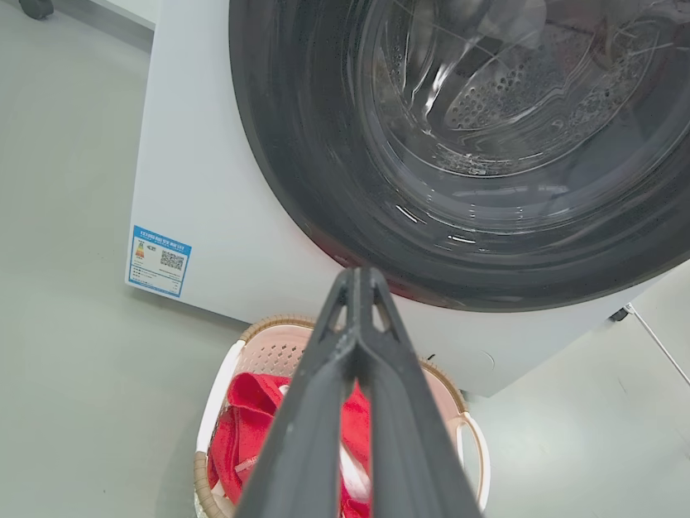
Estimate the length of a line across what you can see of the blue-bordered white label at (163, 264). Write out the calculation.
Physical size ≈ 7.1 cm
Opposite edges: (131, 253), (185, 272)
Size in pixels = √((185 − 131)² + (272 − 253)²) = 57 px
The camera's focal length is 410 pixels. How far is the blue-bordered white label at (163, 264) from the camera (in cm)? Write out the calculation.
Distance = focal length × physical size / size in pixels = 410 × 7.1 / 57 = 51.1 cm
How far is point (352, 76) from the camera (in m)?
0.339
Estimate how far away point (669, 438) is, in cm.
96.6
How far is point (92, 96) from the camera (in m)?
0.801
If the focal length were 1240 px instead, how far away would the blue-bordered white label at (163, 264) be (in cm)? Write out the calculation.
Distance = focal length × physical size / size in pixels = 1240 × 7.1 / 57 = 154.5 cm
